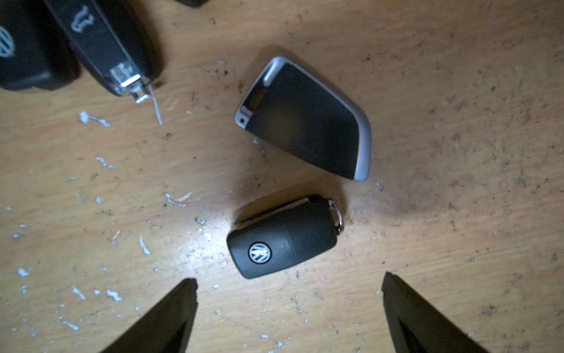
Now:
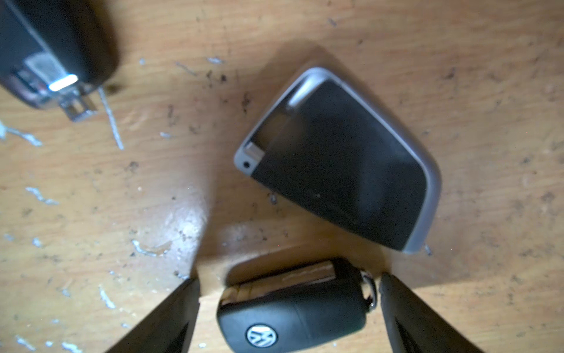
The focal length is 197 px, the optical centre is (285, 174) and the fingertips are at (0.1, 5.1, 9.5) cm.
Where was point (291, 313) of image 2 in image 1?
[279, 231]
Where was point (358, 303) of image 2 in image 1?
[327, 221]
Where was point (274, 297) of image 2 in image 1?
[266, 220]
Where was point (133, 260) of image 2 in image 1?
[165, 210]
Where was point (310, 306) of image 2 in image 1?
[292, 224]
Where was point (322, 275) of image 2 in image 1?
[300, 202]
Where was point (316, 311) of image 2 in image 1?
[297, 228]
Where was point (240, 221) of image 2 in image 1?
[241, 172]
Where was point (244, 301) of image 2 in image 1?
[246, 227]
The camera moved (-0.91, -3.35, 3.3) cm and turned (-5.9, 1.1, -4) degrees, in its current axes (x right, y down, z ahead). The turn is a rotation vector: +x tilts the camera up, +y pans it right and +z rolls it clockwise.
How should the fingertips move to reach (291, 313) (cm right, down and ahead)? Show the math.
In image 1: (279, 231)
Lens distortion: small
Without the rotation = (279, 231) rotated by (5.9, -1.1, 4) degrees = (272, 209)
Shift in y = 209 - 313 = -104 px
Pixels from centre = 209 - 174 = 35 px
Depth = (focal length * move down - pixels from centre * move ahead) / shift = (197 * (-3.35) - 35 * 3.3) / (-104) = (-659.95 - 115.5) / (-104) = -775.45 / (-104) = 7.5 cm
Right of the camera ~ 0.2 cm
Down from the camera ~ 4.9 cm
From the fingertips = (right, down, depth) - fingertips = (0.2, 4.9, 7.5) - (0.1, 5.1, 9.5) = (0.1, -0.2, -2.0) cm
Is that point where the fingertips would close? maybe
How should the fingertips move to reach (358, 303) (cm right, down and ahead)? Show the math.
In image 1: (327, 221)
Lens distortion: small
Without the rotation = (327, 221) rotated by (5.9, -1.1, 4) degrees = (320, 202)
Shift in y = 202 - 303 = -101 px
Pixels from centre = 202 - 174 = 28 px
Depth = (focal length * move down - pixels from centre * move ahead) / shift = (197 * (-3.35) - 28 * 3.3) / (-101) = (-659.95 - 92.4) / (-101) = -752.35 / (-101) = 7.4 cm
Right of the camera ~ 2.7 cm
Down from the camera ~ 4.5 cm
From the fingertips = (right, down, depth) - fingertips = (2.7, 4.5, 7.4) - (0.1, 5.1, 9.5) = (2.6, -0.6, -2.1) cm
Is that point where the fingertips would close? maybe
